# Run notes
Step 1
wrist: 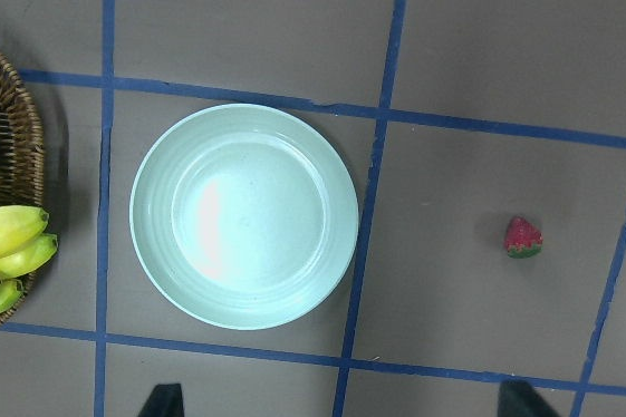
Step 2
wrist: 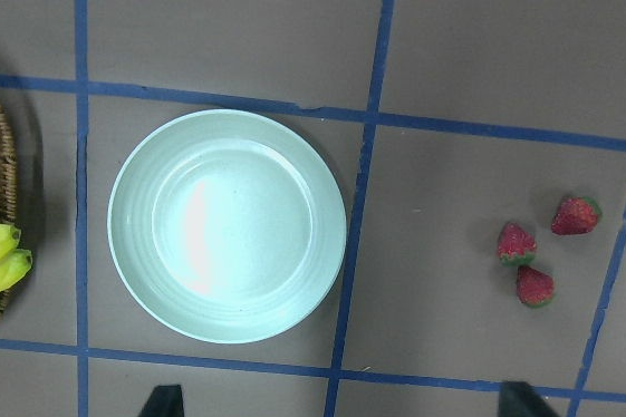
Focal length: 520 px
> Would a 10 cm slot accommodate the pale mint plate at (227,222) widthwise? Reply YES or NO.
NO
